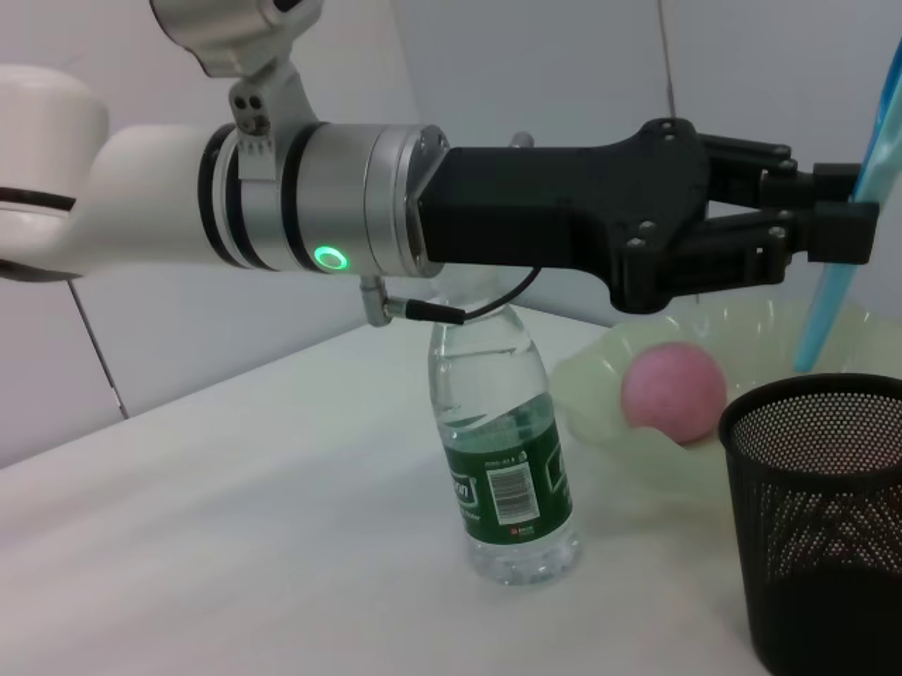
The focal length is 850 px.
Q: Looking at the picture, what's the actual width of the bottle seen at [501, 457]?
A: About 0.056 m, judging by the image.
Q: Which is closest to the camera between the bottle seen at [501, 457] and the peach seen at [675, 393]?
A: the bottle
